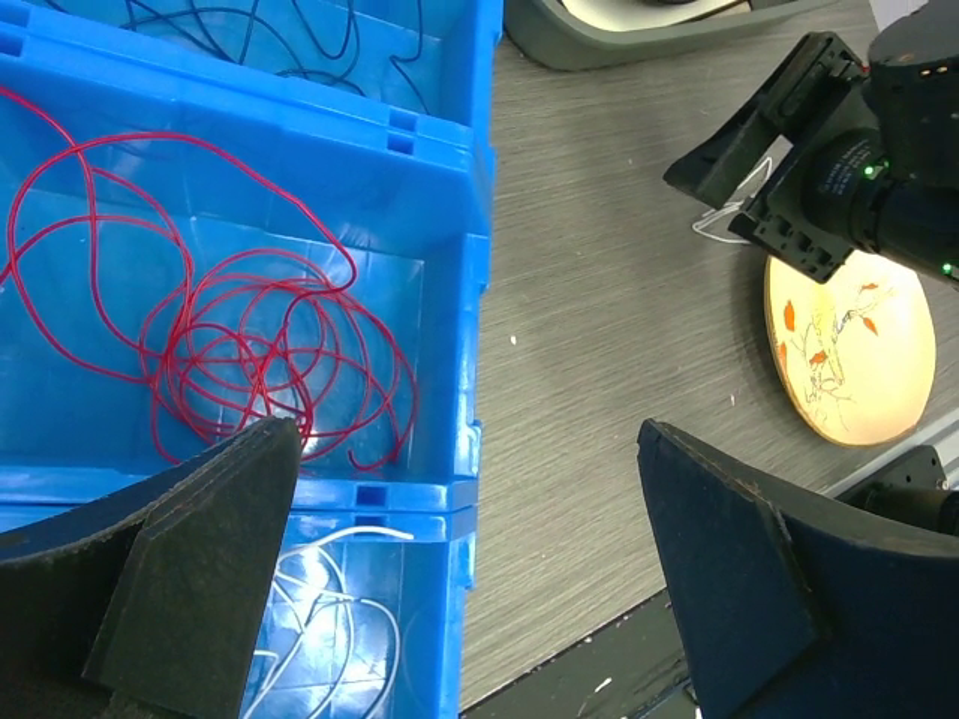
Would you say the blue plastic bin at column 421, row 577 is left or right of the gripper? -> left
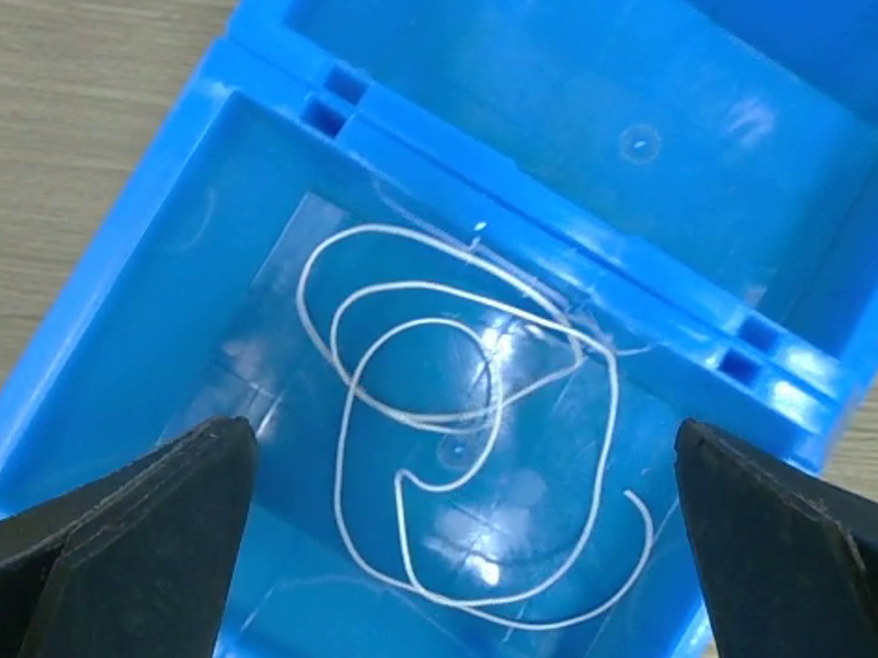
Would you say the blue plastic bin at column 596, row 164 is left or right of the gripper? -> right
